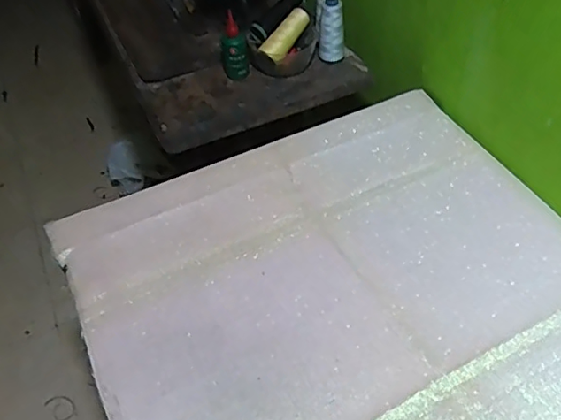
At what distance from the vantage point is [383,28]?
0.975m

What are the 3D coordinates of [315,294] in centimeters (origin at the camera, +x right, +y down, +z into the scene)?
(4.3, 10.4, 66.2)

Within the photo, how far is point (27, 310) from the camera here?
1582 millimetres

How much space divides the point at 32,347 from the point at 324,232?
113.3 cm

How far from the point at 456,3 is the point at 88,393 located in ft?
3.989

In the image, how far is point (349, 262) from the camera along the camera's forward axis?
2.252 feet

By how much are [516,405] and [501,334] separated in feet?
0.271

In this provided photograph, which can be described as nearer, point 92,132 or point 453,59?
point 453,59

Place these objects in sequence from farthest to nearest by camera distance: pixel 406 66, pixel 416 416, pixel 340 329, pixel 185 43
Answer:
pixel 185 43 → pixel 406 66 → pixel 340 329 → pixel 416 416

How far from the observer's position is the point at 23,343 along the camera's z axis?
152.9 cm

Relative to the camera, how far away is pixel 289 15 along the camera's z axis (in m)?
0.948

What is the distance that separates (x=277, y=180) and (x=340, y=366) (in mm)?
290

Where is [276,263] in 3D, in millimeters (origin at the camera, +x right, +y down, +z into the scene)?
(-5, 69, 697)

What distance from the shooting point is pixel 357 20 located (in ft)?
3.413

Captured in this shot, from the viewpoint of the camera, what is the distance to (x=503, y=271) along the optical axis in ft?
2.169

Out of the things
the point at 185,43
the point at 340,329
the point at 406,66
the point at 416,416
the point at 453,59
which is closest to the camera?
the point at 416,416

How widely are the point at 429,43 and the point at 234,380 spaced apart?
604mm

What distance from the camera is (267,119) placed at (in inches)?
35.75

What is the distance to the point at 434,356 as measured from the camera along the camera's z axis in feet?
1.954

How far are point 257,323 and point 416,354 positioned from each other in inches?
7.32

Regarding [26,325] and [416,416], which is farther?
[26,325]

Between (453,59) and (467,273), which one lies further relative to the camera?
(453,59)

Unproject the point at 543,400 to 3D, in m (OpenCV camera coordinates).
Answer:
(0.274, 0.199, 0.554)
